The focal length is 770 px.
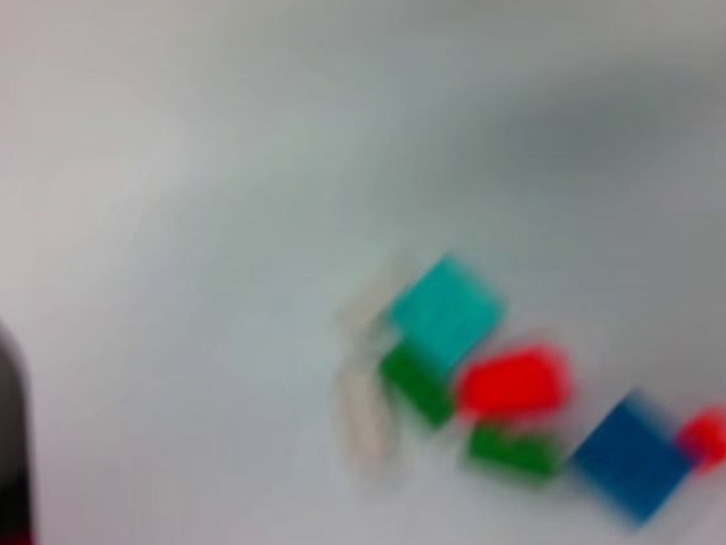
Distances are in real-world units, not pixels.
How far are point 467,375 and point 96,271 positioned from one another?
0.508 ft

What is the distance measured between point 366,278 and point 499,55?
11.5 cm

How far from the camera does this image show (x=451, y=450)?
273mm

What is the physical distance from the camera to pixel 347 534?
0.266 meters

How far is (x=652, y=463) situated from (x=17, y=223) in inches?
10.40

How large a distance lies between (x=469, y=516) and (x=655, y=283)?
109 mm

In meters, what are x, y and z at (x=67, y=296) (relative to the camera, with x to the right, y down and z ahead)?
(-0.118, 0.009, 0.313)

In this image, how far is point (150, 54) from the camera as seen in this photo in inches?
13.92

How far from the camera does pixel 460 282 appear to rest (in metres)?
0.286

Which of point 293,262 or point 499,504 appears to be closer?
point 499,504

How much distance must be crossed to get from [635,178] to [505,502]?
0.443 ft

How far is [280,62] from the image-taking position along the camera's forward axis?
0.344 m

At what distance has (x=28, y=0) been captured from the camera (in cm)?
37.3

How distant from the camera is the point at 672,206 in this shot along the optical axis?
0.298 meters

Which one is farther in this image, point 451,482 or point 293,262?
point 293,262

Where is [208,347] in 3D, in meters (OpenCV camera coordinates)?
(-0.059, 0.029, 0.298)

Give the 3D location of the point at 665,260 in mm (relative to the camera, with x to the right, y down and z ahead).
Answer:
(113, -5, 291)

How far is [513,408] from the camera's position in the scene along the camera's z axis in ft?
0.881

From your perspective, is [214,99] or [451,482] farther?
[214,99]

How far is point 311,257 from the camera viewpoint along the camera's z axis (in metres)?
0.308

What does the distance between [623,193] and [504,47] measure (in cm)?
8.3
